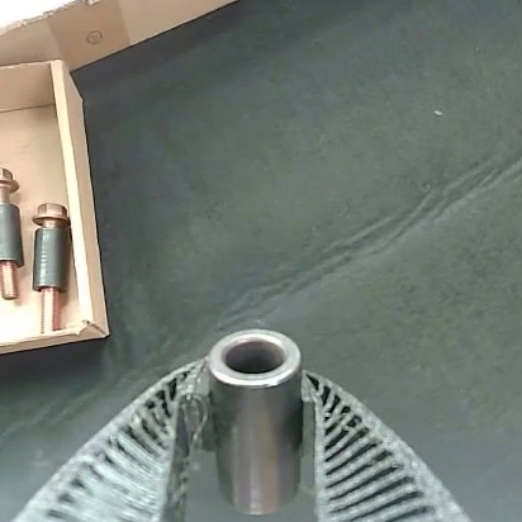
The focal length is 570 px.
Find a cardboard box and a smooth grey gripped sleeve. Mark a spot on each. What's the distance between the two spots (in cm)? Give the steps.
Cardboard box: pixel (75, 161), depth ≈ 30.9 cm
Smooth grey gripped sleeve: pixel (255, 449), depth ≈ 12.0 cm
Offset across the image ≈ 14.3 cm
Depth offset = 30.9 - 12.0 = 18.9 cm
Distance = √(offset across the image² + depth offset²) = √(14.3² + 18.9²) = 23.7 cm
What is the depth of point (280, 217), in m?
0.345
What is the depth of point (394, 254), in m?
0.341
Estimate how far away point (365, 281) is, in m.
0.336
